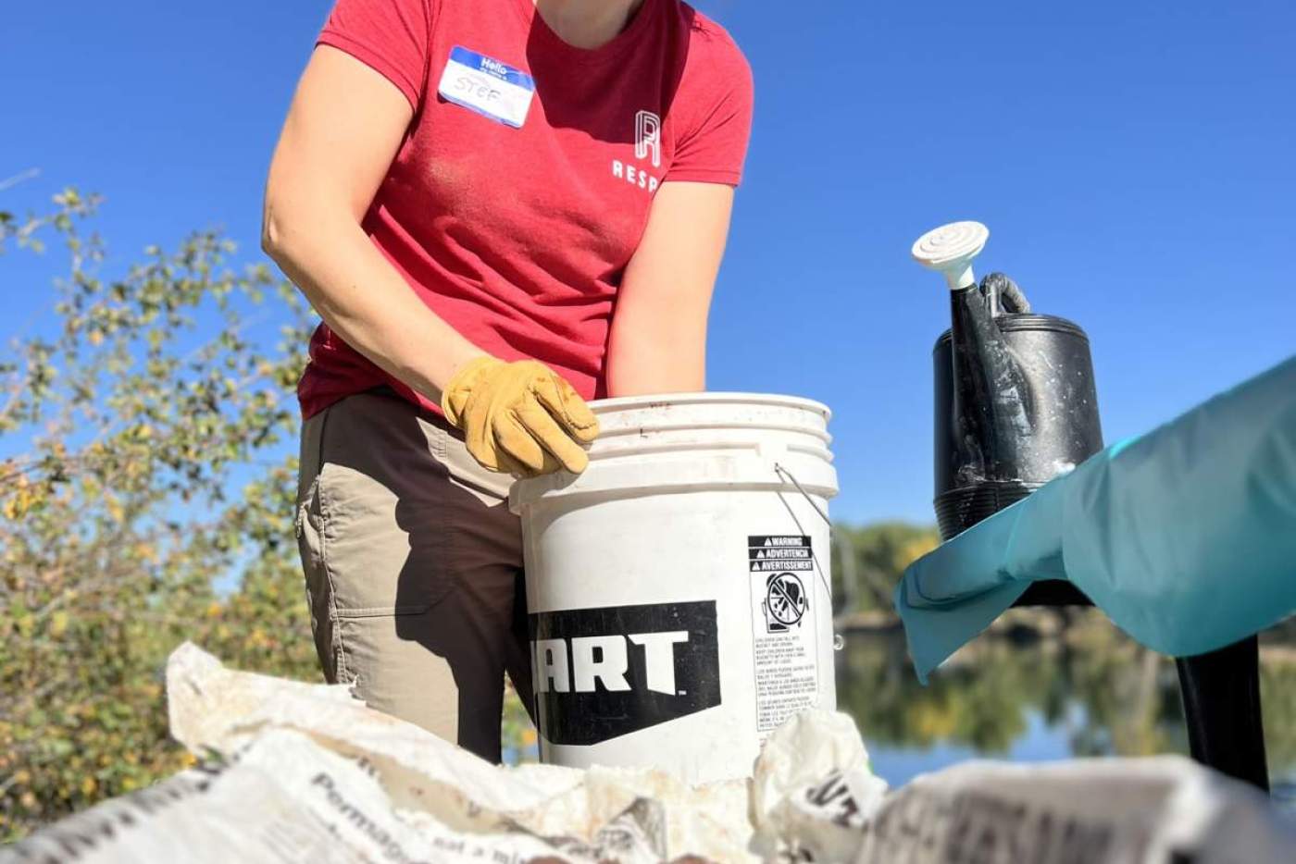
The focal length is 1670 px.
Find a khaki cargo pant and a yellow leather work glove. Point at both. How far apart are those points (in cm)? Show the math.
Khaki cargo pant: at (411, 569), depth ~ 184.3 cm
Yellow leather work glove: at (520, 417), depth ~ 159.1 cm
Offset across the image ~ 21.7 cm
Depth offset = 184.3 - 159.1 = 25.2 cm
Straight-line distance = sqrt(offset across the image**2 + depth offset**2) = sqrt(21.7**2 + 25.2**2) = 33.3 cm
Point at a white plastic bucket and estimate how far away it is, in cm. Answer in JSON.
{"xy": [682, 585], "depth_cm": 157.4}
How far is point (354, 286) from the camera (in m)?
1.650
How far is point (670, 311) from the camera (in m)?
1.941
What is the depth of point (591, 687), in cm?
157.7
